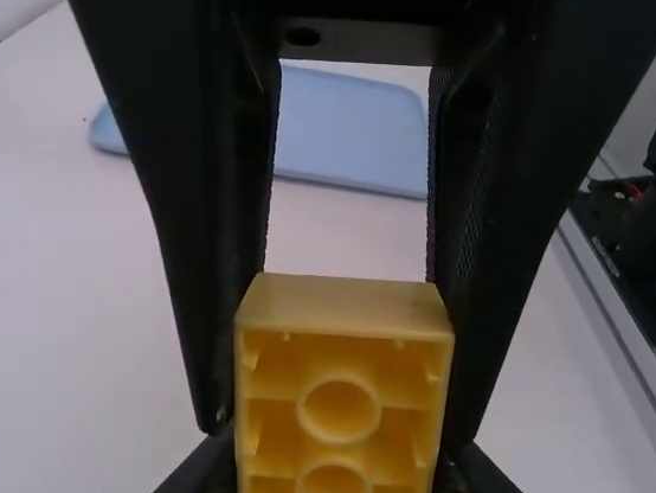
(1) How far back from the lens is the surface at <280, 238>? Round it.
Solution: 42cm
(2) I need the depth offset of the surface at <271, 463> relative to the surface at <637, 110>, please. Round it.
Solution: -54cm
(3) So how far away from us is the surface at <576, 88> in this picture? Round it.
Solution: 5cm
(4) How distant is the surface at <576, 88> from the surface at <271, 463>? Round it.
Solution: 7cm
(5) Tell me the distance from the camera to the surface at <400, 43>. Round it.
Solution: 10cm
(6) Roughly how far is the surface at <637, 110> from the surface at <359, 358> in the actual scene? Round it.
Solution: 72cm
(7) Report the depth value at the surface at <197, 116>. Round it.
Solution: 5cm
